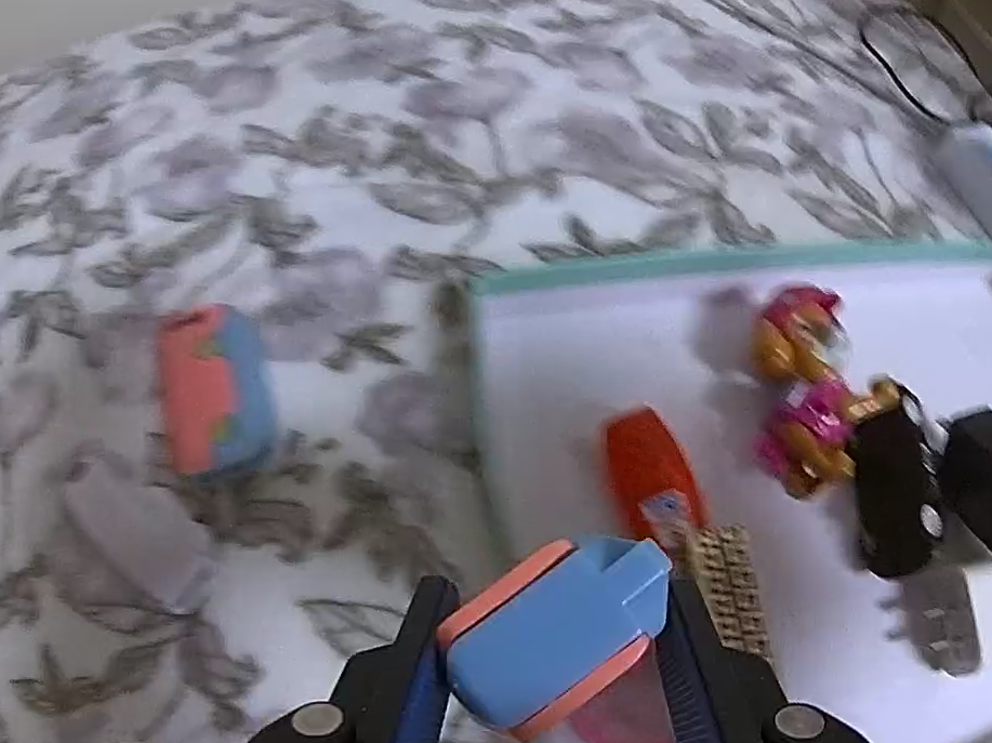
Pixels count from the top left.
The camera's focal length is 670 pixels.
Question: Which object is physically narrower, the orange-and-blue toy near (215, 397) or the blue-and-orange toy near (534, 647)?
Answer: the blue-and-orange toy

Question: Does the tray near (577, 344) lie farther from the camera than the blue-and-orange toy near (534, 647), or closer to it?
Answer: farther

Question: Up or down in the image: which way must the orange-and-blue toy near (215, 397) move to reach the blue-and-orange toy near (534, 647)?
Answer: down

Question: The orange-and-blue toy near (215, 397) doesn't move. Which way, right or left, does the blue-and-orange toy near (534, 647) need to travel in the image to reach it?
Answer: left

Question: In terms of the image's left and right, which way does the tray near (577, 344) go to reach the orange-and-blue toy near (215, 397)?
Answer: left

